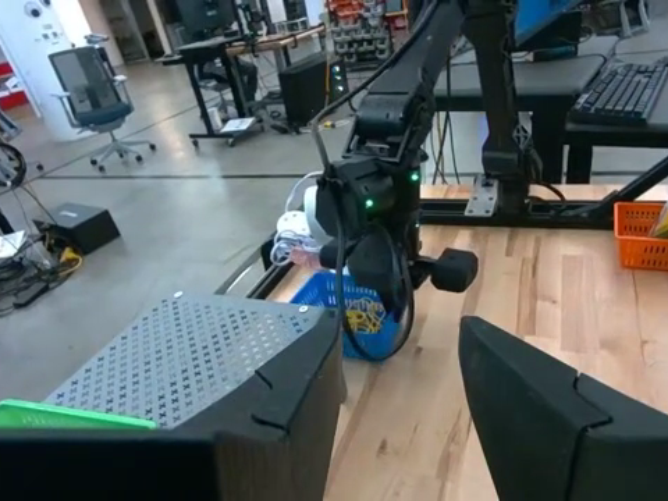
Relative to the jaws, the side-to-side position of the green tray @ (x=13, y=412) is 27.3 cm to the left.
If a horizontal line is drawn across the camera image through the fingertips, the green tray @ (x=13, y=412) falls below it.
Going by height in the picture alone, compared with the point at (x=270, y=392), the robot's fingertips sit higher.
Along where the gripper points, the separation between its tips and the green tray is 17.7 cm.
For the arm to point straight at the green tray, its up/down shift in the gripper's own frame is 17.0 cm down.
